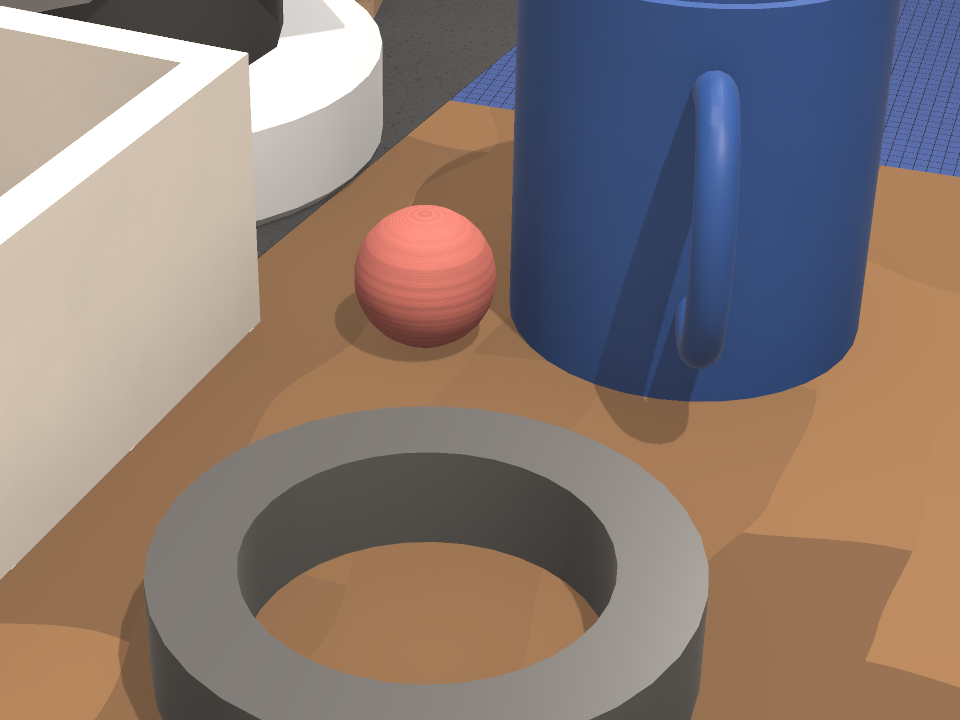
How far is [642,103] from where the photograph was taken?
1.561ft

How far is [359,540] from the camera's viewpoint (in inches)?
18.07

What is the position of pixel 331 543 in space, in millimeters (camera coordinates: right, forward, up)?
(-32, 455, -40)

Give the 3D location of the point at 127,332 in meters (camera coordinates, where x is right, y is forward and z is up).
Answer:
(-0.080, 0.478, 0.006)

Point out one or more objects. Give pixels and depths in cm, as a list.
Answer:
- ball (425,276): 51.0 cm

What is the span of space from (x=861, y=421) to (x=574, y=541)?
99 millimetres

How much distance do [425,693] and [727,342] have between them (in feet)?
0.51

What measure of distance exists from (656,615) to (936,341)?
0.552ft

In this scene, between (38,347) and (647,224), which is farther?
(647,224)

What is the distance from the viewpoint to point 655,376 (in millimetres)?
512

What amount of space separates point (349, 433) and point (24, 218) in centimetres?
8.4

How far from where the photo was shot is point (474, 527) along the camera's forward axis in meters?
0.46

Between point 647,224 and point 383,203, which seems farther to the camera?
point 383,203

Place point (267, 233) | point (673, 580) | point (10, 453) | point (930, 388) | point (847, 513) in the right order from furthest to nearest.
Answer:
point (267, 233) > point (930, 388) > point (847, 513) > point (10, 453) > point (673, 580)

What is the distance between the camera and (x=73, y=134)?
522 millimetres

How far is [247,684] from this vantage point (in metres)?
0.39

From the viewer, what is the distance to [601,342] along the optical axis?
0.51 metres

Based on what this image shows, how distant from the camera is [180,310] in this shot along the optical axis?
500 mm
